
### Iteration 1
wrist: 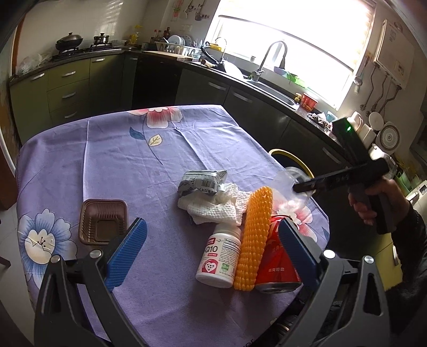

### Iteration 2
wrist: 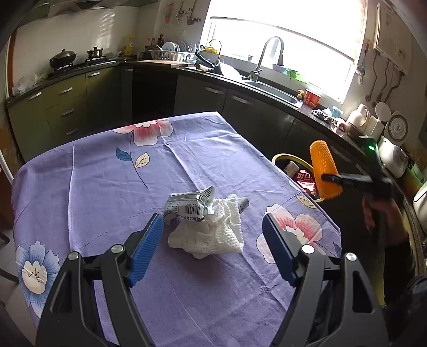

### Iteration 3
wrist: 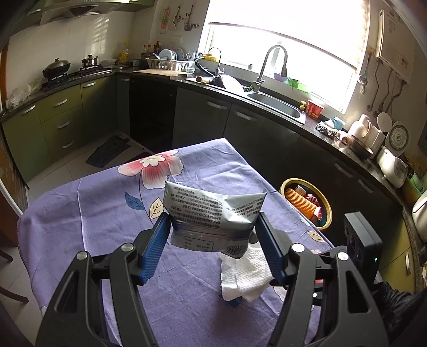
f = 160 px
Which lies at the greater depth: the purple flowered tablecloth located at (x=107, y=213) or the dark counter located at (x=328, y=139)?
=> dark counter
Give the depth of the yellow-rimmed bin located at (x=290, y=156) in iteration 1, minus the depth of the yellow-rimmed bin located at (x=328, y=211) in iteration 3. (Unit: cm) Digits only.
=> 15.2
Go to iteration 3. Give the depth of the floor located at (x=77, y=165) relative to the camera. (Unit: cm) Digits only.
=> 120.9
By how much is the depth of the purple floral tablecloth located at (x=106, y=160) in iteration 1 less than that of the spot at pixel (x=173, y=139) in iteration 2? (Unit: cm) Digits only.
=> 13.3
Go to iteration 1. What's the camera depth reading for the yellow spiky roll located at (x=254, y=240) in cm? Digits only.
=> 18.2
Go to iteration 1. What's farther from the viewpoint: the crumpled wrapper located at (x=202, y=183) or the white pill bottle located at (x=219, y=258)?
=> crumpled wrapper
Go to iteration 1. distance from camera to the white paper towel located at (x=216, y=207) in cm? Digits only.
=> 23.3
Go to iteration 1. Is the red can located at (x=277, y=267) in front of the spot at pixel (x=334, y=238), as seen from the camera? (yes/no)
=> yes
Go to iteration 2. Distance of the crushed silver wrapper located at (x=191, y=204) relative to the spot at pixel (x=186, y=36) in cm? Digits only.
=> 182.4
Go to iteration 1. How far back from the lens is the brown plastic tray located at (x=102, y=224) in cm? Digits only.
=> 19.1
